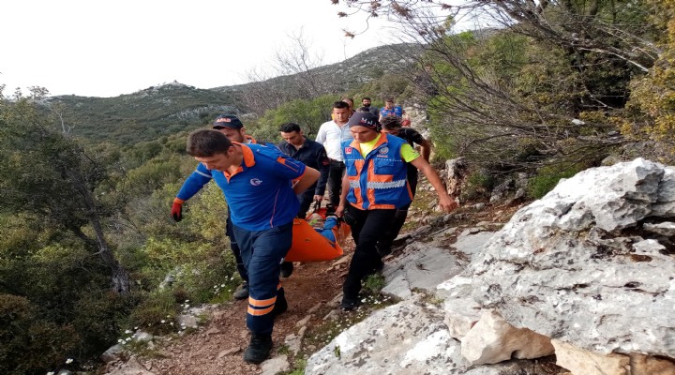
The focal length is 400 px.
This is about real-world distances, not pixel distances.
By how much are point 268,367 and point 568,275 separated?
247 cm

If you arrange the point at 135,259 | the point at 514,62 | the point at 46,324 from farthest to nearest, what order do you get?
1. the point at 135,259
2. the point at 514,62
3. the point at 46,324

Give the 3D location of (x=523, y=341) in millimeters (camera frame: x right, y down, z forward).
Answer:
(960, 796, 2049)

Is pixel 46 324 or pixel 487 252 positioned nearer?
pixel 487 252

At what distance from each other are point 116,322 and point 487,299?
14.7 feet

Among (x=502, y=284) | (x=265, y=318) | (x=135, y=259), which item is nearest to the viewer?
(x=502, y=284)

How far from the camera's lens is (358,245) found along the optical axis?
12.2 ft

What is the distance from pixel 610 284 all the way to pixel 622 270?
84 millimetres

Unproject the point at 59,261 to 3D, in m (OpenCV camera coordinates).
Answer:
(-4.77, 1.26, 6.81)

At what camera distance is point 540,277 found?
186 cm

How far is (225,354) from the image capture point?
11.9 ft

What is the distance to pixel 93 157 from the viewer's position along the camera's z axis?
8406 millimetres

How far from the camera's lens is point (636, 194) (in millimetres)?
1760

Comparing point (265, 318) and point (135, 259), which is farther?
point (135, 259)

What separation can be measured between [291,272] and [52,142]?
230 inches

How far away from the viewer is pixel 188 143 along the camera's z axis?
2.89m

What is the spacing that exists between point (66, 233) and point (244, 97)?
52.4 feet

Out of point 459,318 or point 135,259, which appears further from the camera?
point 135,259

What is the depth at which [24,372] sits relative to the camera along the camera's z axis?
383cm

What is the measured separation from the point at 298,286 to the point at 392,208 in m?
1.72

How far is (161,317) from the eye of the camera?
432 cm

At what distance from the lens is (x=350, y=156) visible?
12.7 ft

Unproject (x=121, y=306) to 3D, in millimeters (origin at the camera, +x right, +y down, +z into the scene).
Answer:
(-2945, 1616, 5410)
